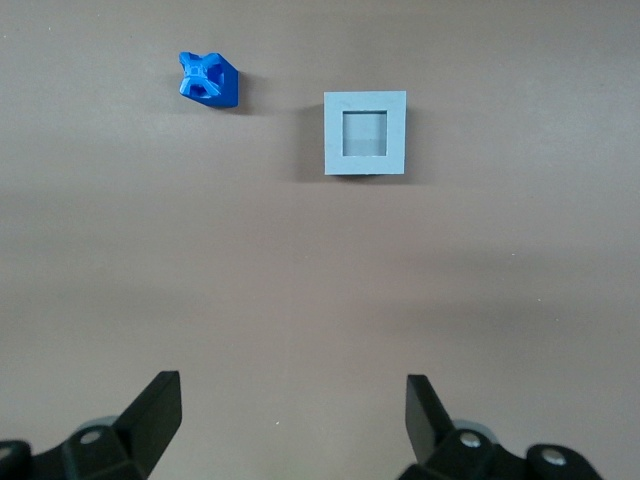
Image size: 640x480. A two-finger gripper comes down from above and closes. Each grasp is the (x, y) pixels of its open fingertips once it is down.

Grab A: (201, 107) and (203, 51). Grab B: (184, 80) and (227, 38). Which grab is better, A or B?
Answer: A

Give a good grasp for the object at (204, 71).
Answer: [[180, 99], [230, 54]]

